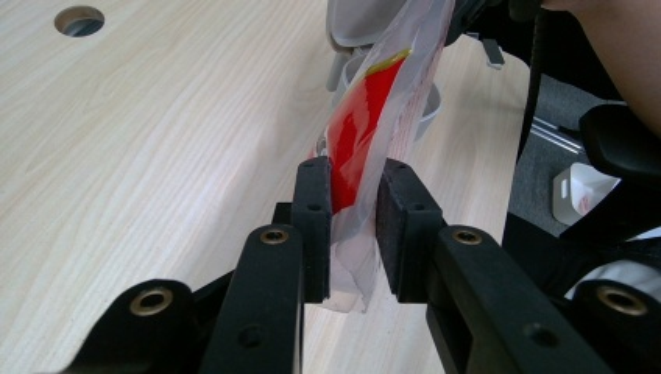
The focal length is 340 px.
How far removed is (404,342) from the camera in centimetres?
28.7

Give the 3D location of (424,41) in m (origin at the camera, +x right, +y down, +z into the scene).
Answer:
(0.027, -0.041, 0.096)

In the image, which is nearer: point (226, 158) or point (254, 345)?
point (254, 345)

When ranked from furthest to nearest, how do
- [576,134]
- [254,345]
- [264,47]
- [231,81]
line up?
[576,134] → [264,47] → [231,81] → [254,345]

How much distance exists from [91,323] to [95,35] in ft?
1.000

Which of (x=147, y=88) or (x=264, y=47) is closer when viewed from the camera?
(x=147, y=88)

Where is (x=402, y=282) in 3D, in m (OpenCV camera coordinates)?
(0.019, 0.025, 0.087)

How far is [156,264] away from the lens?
0.920 ft

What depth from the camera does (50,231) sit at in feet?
0.912

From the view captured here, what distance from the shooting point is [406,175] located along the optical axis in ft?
0.331

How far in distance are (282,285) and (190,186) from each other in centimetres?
28.2

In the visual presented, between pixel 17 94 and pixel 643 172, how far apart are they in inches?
24.37

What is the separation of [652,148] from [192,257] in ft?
1.538

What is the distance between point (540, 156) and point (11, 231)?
142.3 cm

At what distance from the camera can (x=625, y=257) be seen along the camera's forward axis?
39.9 cm

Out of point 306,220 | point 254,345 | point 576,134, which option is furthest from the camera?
point 576,134

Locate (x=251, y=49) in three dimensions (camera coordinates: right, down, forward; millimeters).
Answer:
(-93, -163, 398)

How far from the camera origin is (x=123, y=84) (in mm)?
349

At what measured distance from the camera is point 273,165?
33.7 centimetres

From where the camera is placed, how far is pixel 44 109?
0.323 meters

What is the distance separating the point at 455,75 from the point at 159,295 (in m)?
0.454

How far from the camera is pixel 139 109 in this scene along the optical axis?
34.0 centimetres
